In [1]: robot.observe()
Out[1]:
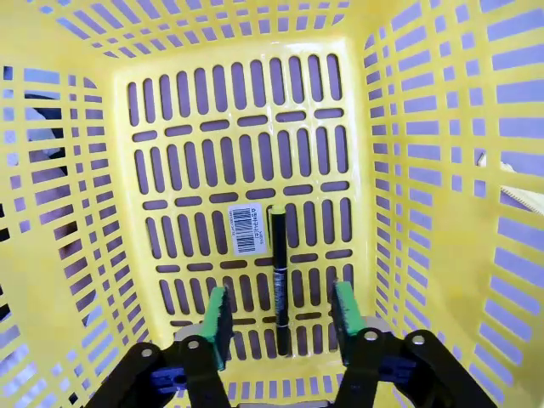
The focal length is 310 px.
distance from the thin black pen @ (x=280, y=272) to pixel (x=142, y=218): 0.115 m
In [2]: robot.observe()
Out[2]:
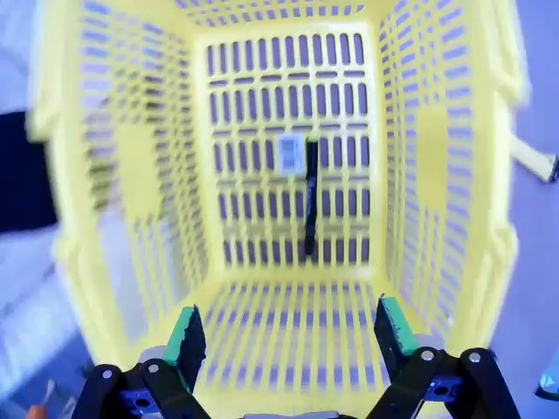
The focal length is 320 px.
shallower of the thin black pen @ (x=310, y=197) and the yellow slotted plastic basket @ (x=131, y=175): The yellow slotted plastic basket
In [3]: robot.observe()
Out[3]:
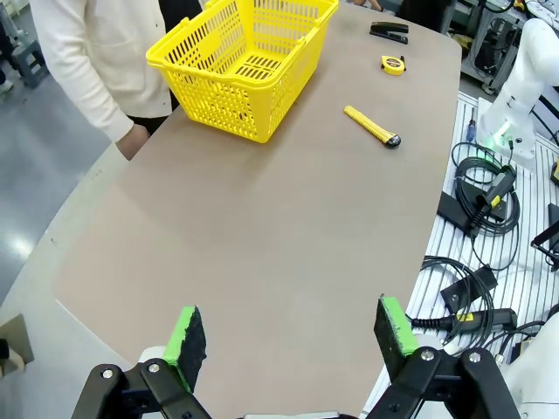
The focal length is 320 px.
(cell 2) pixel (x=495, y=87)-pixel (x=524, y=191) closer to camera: Pixel (x=495, y=87)
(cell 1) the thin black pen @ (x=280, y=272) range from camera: 0.222 m
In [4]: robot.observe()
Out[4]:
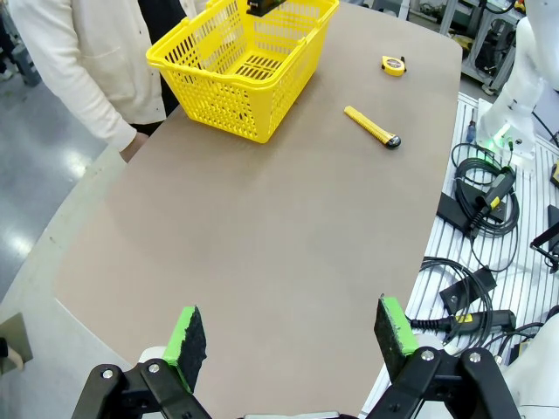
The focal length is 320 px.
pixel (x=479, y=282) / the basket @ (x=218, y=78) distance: 0.652 m
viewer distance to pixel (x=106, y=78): 0.609 m
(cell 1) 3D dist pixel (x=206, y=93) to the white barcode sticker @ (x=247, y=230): 0.106 m
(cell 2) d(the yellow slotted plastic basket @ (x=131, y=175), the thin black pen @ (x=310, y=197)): 0.173 m
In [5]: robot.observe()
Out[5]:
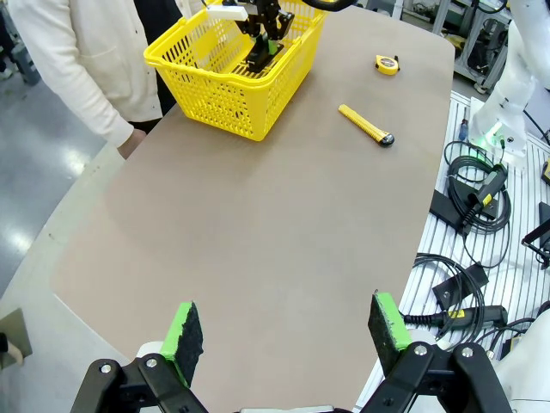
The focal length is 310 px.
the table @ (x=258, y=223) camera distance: 0.537 m
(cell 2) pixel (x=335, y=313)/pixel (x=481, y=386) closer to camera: Pixel (x=481, y=386)
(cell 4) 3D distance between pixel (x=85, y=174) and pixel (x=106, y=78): 1.337 m
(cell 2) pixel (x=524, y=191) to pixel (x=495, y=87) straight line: 0.264 m
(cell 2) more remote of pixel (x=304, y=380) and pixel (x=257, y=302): Pixel (x=257, y=302)
